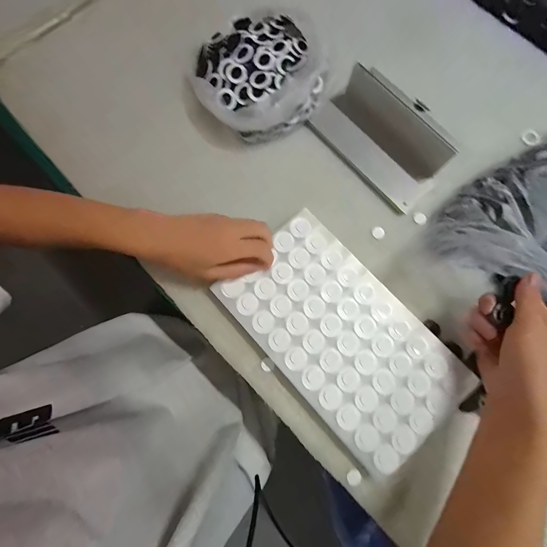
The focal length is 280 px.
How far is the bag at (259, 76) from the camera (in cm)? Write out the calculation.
Opposite edges: (190, 76), (328, 76)
True size ≈ 19.7 cm
Apparent size = 328 - 190 = 138 px
Distance = focal length · true size / apparent size = 280 · 19.7 / 138 = 40.0 cm
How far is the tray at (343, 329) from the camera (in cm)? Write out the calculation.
Opposite edges: (215, 283), (400, 467)
True size ≈ 31.4 cm
Apparent size = √((400 - 215)² + (467 - 283)²) = 261 px
Distance = focal length · true size / apparent size = 280 · 31.4 / 261 = 33.7 cm
